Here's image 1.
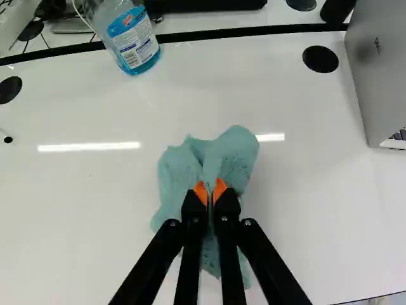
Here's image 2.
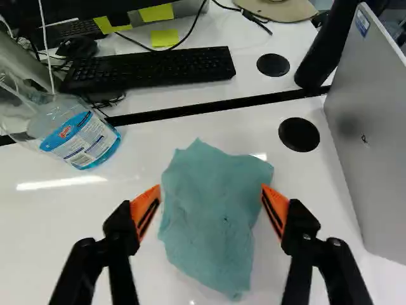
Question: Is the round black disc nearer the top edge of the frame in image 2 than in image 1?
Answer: no

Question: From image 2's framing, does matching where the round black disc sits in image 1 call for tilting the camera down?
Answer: yes

